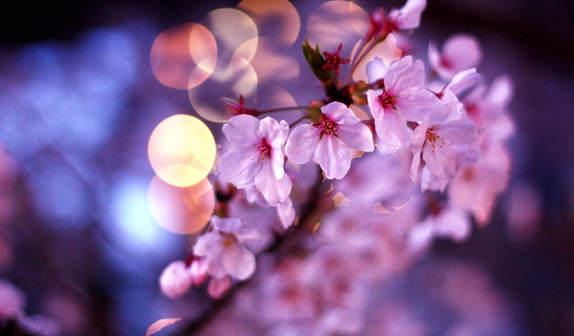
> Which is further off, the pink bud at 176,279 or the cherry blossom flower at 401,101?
the pink bud
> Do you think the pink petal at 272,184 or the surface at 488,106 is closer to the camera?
the pink petal at 272,184
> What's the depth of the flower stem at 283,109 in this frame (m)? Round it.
0.13 meters
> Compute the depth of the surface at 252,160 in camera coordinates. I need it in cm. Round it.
13 centimeters
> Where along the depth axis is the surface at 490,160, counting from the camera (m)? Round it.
0.20 meters
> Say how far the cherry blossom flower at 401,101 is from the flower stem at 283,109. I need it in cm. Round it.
4 centimeters
